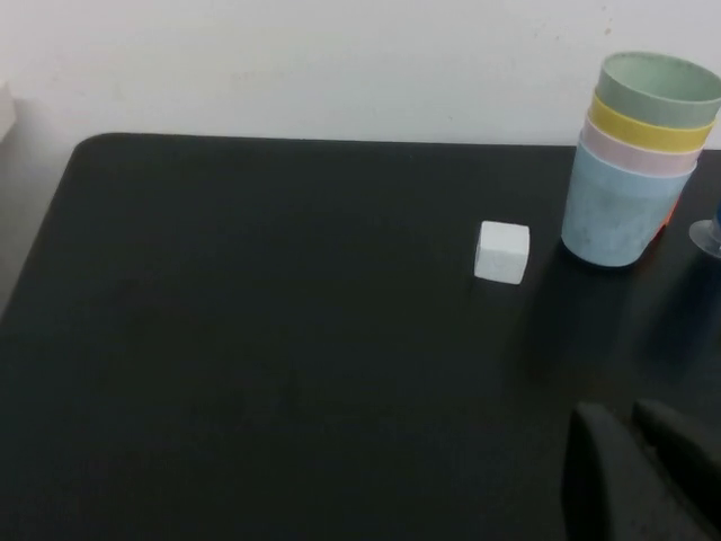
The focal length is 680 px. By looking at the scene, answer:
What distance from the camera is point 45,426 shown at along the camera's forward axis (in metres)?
0.365

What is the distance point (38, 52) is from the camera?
574mm

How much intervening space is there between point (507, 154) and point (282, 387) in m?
0.359

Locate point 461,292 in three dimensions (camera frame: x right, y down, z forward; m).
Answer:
(0.069, 0.011, 0.481)

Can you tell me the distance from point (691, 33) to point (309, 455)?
513 mm

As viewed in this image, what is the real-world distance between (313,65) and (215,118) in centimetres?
10.3

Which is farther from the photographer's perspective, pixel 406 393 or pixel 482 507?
pixel 406 393

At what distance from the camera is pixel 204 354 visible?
1.360 ft

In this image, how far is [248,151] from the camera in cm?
61.6

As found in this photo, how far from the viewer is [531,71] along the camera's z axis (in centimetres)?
62.6

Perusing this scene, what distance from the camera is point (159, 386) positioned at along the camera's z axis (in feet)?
1.286

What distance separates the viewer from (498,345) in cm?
44.2

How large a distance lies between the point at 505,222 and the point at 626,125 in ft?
0.463

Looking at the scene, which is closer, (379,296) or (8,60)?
(379,296)

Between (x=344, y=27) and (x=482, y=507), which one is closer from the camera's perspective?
(x=482, y=507)

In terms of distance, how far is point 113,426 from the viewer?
0.368 metres

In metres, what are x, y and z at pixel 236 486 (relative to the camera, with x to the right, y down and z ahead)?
(-0.064, 0.105, 0.344)

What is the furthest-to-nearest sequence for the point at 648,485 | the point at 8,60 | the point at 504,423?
the point at 8,60 > the point at 504,423 > the point at 648,485

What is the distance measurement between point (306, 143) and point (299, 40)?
92mm

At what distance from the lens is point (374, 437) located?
0.375 metres

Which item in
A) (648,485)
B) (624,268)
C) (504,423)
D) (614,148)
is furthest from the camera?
(624,268)

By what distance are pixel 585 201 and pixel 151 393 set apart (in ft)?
1.044

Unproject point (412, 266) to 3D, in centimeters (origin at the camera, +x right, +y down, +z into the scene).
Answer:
(3.6, -0.8, 50.0)
